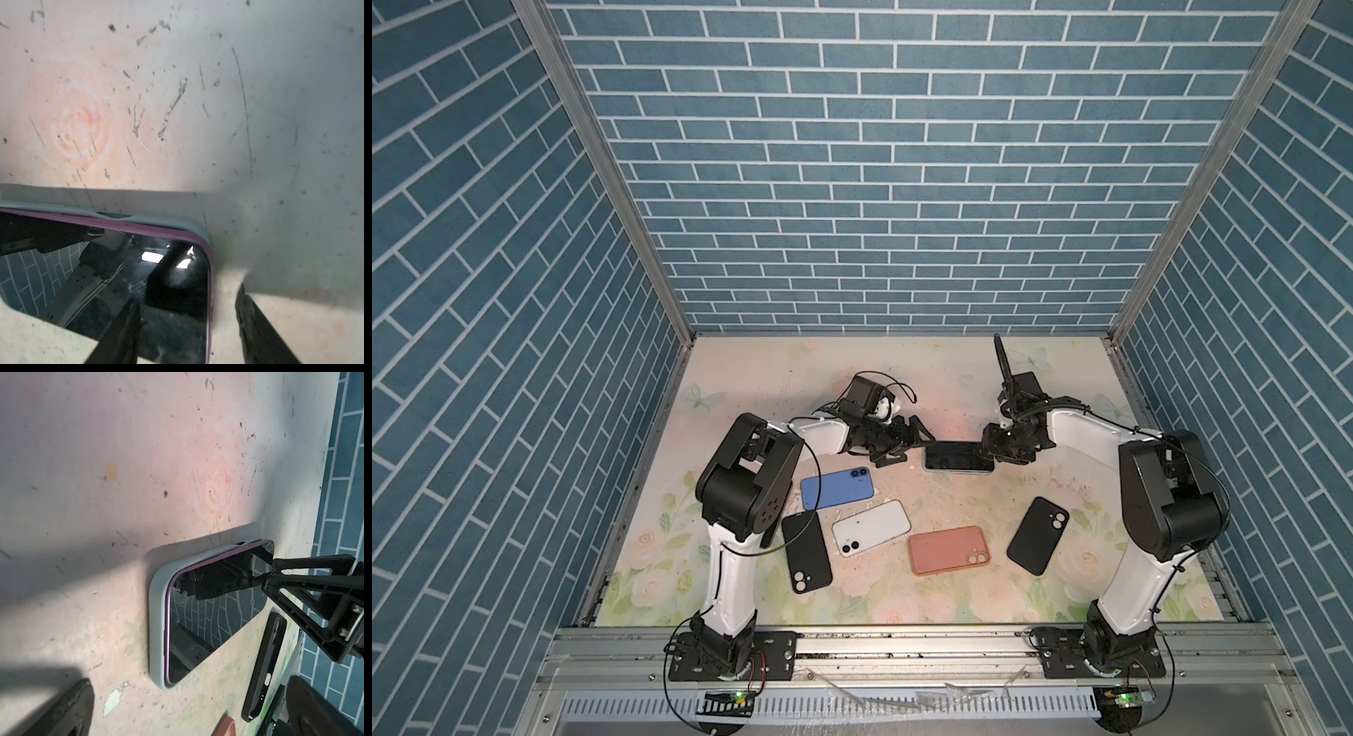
Query: In this image, is the grey case at <157, 605> less than 2 centimeters from the tips of the fingers? Answer yes or no.
Result: no
